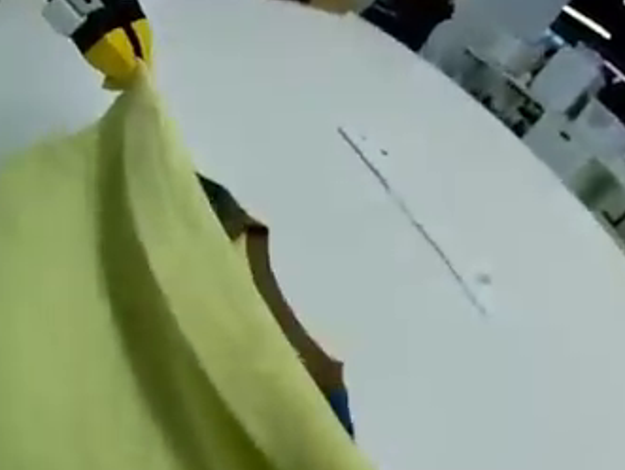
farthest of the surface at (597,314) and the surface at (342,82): The surface at (342,82)
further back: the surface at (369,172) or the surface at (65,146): The surface at (369,172)
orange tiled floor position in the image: Orange tiled floor not visible
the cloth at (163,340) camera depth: 7.0 inches
